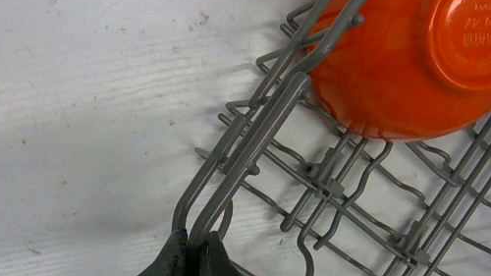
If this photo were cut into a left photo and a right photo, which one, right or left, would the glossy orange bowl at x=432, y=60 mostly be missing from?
left
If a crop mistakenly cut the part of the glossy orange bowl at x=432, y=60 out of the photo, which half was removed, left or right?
right
